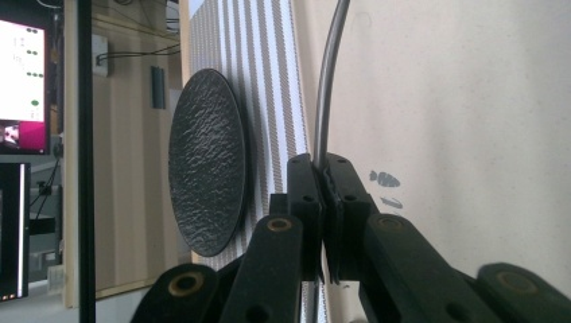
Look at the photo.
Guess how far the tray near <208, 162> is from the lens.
Maybe 34.1 cm.
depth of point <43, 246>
Close to 143.6 cm.
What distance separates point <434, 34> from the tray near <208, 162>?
roughly 26.4 cm
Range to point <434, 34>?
The camera is 14.6 cm from point <434, 34>.
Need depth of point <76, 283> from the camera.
102.8 cm or so.
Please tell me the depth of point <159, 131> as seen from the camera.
138.2 cm or so.
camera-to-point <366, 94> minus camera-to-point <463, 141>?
by 4.2 cm
